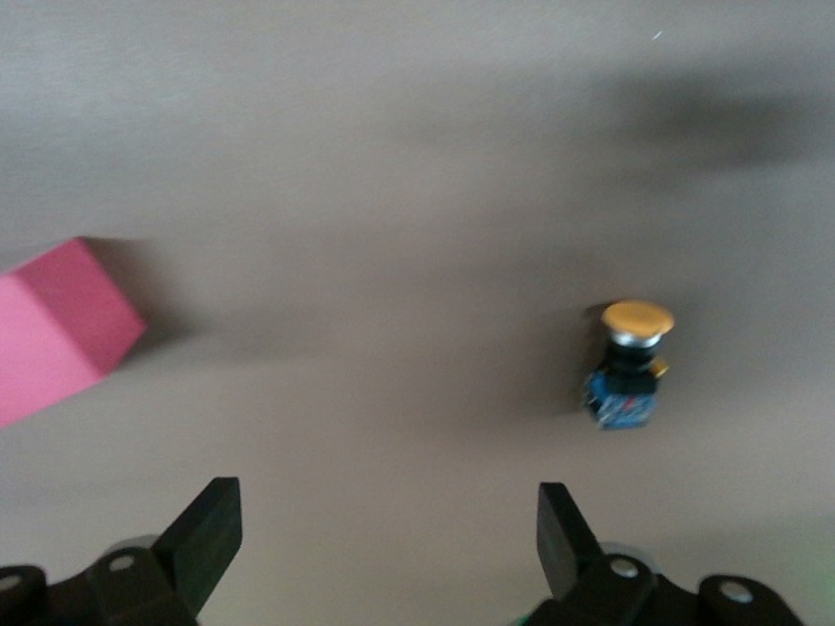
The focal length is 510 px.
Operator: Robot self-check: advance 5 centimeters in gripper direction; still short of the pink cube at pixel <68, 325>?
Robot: yes
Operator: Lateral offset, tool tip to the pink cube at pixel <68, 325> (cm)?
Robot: 14.8 centimeters left or so.
